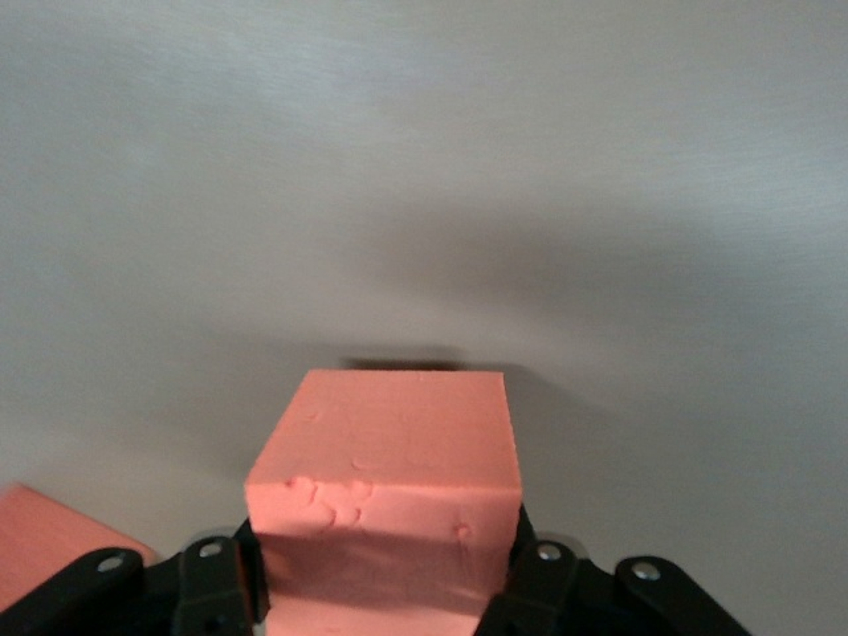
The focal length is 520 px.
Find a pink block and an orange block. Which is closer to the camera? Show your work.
Pink block: pixel (384, 486), depth ~ 10.9 cm
Orange block: pixel (45, 535), depth ~ 20.3 cm
Depths: 10.9 < 20.3
Closer to the camera: pink block
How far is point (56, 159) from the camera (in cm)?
17.1
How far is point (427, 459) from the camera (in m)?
0.117
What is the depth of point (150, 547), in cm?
22.0
